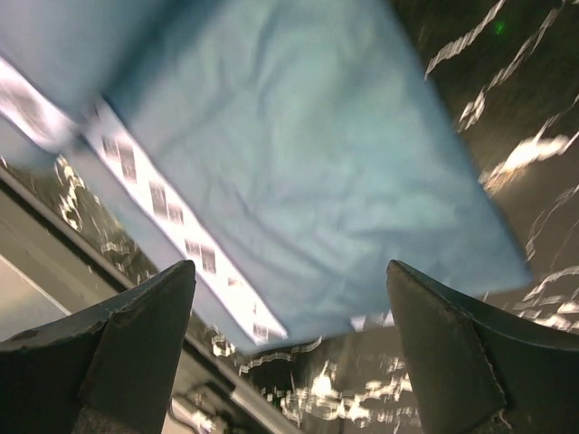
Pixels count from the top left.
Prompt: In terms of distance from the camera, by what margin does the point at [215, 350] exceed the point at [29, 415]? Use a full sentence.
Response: From the camera, the point at [215, 350] is more distant than the point at [29, 415] by 34.0 cm.

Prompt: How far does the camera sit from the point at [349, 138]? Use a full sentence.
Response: The point at [349, 138] lies at roughly 21.7 cm from the camera.

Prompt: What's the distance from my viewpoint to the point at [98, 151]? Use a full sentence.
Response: From the lens, the point at [98, 151] is about 30.1 cm away.

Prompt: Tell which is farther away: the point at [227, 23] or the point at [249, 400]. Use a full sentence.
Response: Between the point at [227, 23] and the point at [249, 400], the object deeper in the scene is the point at [249, 400].

